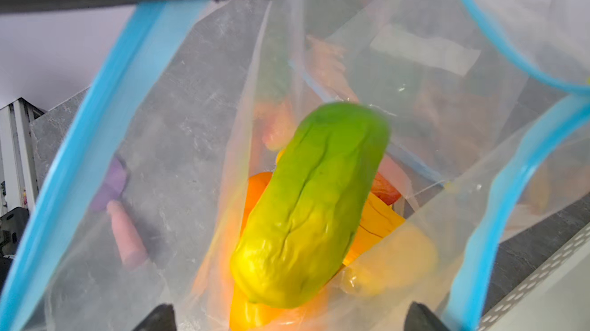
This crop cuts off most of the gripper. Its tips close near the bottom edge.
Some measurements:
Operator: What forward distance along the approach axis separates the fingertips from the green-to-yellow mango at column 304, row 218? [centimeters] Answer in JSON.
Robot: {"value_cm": 4.8}
